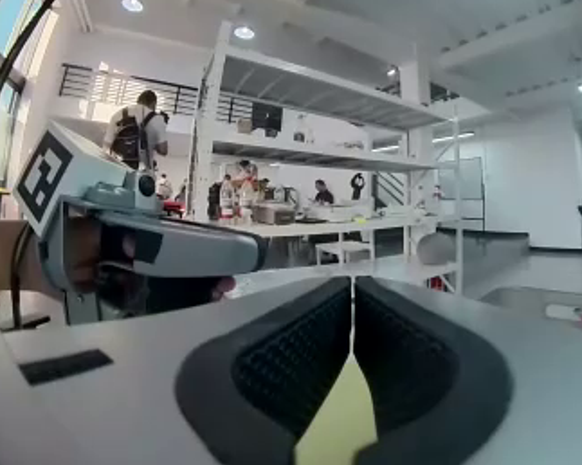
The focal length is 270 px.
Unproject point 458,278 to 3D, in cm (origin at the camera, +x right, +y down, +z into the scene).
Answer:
(139.8, 47.4, 211.6)

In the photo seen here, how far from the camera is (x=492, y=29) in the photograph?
175.8cm

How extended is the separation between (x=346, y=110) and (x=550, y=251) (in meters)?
5.302

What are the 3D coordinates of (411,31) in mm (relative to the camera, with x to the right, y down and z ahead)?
(1244, -2112, 2137)

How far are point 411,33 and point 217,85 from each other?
7.905 feet

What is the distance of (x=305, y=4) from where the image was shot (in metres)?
1.755

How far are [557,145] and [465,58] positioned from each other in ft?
11.449

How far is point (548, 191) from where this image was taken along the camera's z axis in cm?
384.3

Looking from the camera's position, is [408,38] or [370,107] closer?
[370,107]

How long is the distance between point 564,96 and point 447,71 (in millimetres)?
2613

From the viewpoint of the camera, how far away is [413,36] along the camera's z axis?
2.227 meters

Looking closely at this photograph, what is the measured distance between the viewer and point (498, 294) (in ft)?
1.447

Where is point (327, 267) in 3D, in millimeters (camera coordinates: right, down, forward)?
(271, 276, 2151)

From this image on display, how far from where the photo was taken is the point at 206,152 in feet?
3.934

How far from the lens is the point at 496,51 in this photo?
1886 millimetres

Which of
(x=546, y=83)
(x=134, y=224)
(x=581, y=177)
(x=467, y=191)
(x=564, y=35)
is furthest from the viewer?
(x=467, y=191)

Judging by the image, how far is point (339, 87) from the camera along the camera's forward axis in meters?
1.512

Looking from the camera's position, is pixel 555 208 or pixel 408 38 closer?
pixel 408 38

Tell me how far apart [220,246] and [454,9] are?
2.948 metres

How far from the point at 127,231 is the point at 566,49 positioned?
419.2cm

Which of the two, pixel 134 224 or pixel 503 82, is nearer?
pixel 134 224

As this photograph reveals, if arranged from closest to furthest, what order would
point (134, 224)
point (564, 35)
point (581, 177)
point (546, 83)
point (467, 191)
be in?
point (134, 224) < point (564, 35) < point (546, 83) < point (581, 177) < point (467, 191)

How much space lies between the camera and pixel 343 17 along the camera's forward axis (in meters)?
1.938
